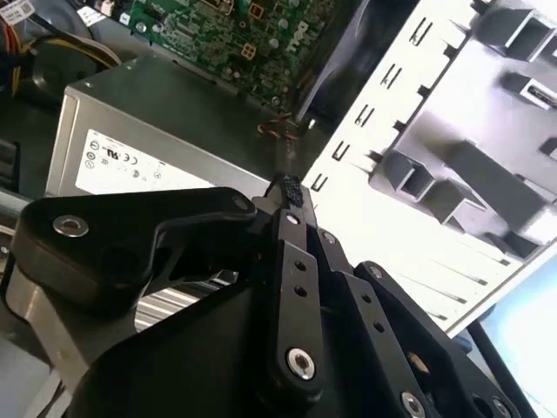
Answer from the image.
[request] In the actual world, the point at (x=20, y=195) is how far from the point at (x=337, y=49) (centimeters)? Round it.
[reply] 21 centimeters.
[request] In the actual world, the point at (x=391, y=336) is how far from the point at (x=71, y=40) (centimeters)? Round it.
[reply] 35 centimeters.
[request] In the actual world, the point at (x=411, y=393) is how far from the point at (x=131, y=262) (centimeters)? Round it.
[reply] 6 centimeters.
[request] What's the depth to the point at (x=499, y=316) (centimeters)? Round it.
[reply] 165 centimeters.
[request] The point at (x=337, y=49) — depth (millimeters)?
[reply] 175 millimeters.
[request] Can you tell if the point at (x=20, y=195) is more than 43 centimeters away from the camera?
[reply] No.
